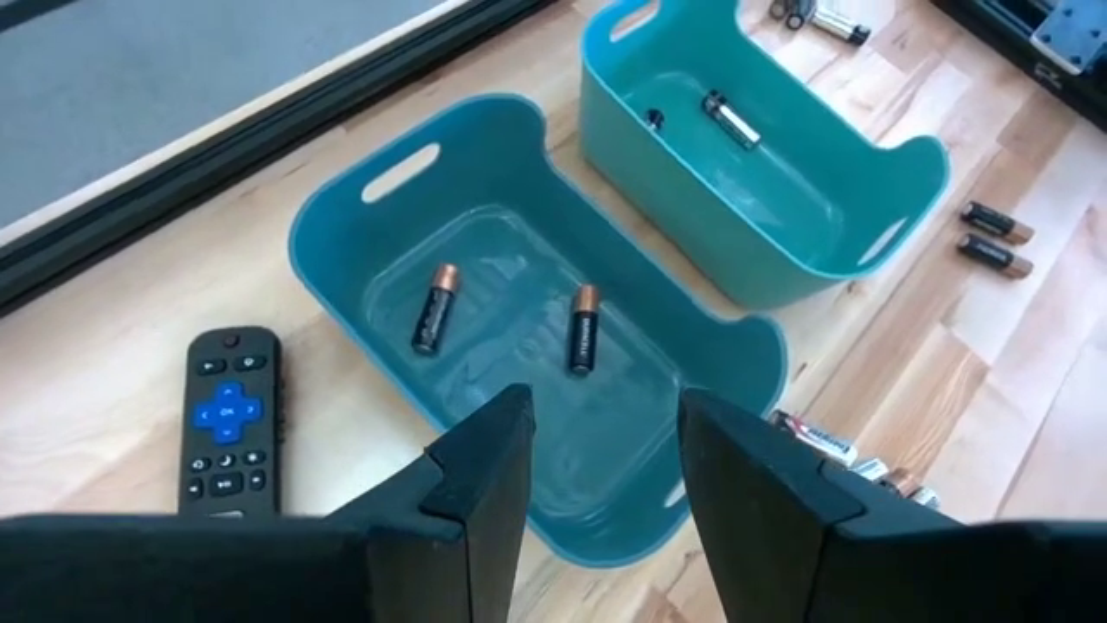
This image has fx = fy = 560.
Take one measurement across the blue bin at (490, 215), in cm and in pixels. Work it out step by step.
True size ≈ 13.8 cm
Opposite edges: (435, 422), (623, 234)
Size in pixels = sqrt((623 - 435)^2 + (422 - 234)^2) = 266 px
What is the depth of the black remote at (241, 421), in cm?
24.2
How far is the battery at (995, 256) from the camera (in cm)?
39.4
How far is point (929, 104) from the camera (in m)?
0.457
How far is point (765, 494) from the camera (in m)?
0.071
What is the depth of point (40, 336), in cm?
27.0
